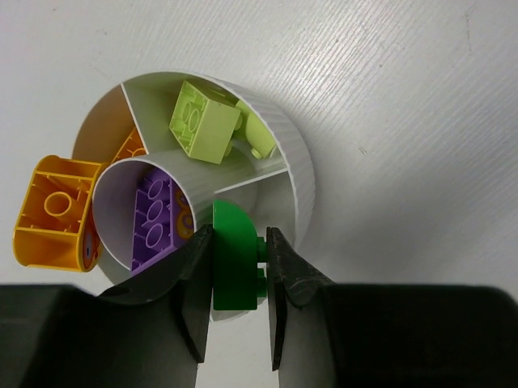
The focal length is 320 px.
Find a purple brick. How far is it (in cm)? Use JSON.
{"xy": [160, 202], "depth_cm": 17.1}
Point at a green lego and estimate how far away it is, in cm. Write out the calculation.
Location: (205, 120)
Edges: (194, 157), (216, 90)
Span in pixels = √((216 − 194)² + (157 − 90)²) = 71 px
True span ≈ 4.0 cm
Depth = focal length × true span / span in pixels = 320 × 4.0 / 71 = 18.0 cm
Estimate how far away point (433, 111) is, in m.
0.21
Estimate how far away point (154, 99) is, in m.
0.19
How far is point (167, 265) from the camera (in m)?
0.10
